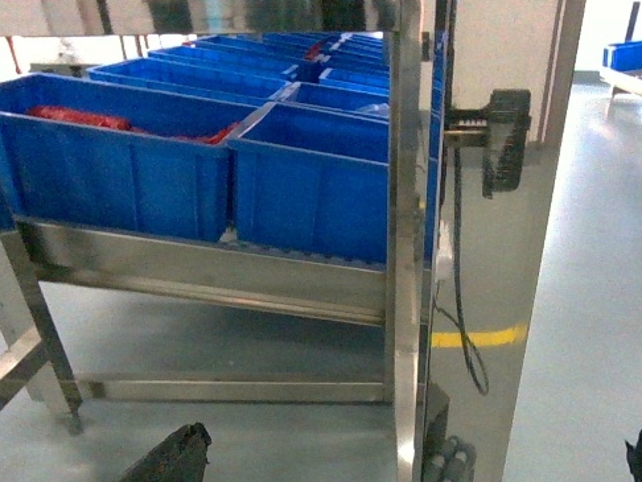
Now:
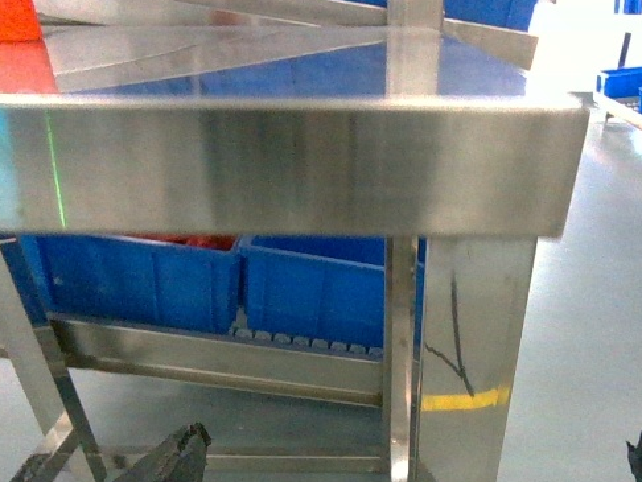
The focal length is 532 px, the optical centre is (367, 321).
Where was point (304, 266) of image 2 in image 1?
[299, 161]
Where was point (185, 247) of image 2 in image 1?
[167, 139]
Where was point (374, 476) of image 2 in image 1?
[376, 406]
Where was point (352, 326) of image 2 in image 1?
[352, 236]
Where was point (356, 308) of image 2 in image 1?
[356, 214]
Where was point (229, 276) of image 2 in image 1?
[216, 173]
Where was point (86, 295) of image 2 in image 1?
[58, 198]
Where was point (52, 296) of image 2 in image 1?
[20, 199]
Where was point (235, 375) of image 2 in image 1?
[224, 290]
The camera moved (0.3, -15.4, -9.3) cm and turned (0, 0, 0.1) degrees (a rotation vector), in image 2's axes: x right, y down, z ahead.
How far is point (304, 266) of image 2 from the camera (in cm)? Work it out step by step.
Same point in image 1: (299, 161)
Lens distortion: small
With the camera's turn undone = (299, 161) rotated by (0, 0, -0.1) degrees = (299, 161)
Disparity in y = 161 - 266 = -105 px
Pixels from centre = 161 - 321 = -160 px
Depth = (focal length × move down - pixels from centre × move ahead) / disparity = (532 × (-15.4) - (-160) × (-9.3)) / (-105) = (-8192.8 - 1488) / (-105) = -9680.8 / (-105) = 92.2 cm
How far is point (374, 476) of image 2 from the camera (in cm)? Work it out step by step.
Same point in image 1: (376, 406)
Lens distortion: small
With the camera's turn undone = (376, 406) rotated by (0, 0, -0.1) degrees = (376, 406)
Disparity in y = 406 - 476 = -70 px
Pixels from centre = 406 - 321 = 85 px
Depth = (focal length × move down - pixels from centre × move ahead) / disparity = (532 × (-15.4) - 85 × (-9.3)) / (-70) = (-8192.8 - (-790.5)) / (-70) = -7402.3 / (-70) = 105.7 cm
